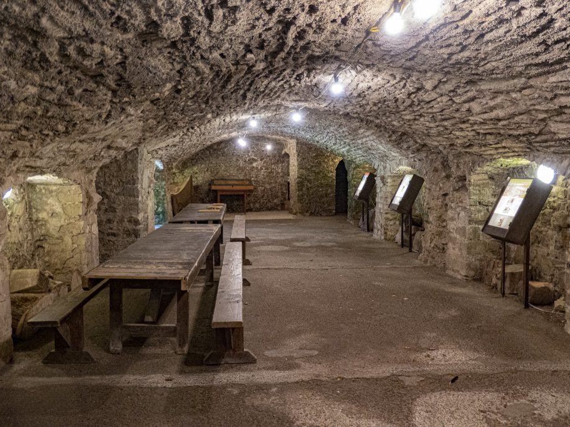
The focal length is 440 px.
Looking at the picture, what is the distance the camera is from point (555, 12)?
2.27 meters

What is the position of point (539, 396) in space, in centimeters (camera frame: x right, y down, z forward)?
(180, 129, 309)

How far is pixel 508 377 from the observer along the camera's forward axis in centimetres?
335

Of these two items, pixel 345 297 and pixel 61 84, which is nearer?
pixel 61 84

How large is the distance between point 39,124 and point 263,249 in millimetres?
5684

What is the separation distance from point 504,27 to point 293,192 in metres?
12.5

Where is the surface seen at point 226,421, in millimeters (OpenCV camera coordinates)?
(-366, 1316, 2812)

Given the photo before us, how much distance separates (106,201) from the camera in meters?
6.86

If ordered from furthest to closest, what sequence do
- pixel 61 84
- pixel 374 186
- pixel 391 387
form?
pixel 374 186 > pixel 391 387 > pixel 61 84

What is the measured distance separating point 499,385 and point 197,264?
2557mm

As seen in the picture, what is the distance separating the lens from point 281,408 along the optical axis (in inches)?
116

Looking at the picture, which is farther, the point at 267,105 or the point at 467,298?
the point at 267,105

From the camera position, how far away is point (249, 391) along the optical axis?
3172 millimetres

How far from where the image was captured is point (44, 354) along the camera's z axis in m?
3.81

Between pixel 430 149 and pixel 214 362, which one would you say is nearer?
pixel 214 362

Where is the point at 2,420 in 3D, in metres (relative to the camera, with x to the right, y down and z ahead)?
(-1.77, 1.30, 2.83)

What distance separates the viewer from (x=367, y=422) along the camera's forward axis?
2.79 m

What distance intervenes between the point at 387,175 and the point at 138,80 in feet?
23.7

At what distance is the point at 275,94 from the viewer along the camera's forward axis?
214 inches

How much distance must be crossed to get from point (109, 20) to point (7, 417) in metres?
2.51

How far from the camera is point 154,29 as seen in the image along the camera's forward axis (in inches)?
101

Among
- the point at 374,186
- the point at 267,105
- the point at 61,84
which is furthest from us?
the point at 374,186

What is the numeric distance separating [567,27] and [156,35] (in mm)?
2319
